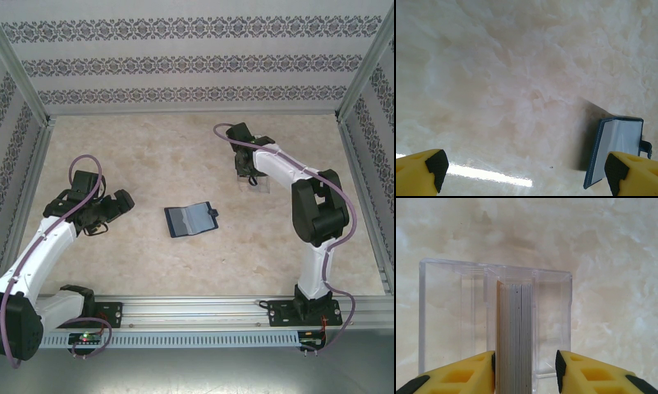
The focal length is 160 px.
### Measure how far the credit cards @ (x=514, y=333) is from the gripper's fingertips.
21 mm

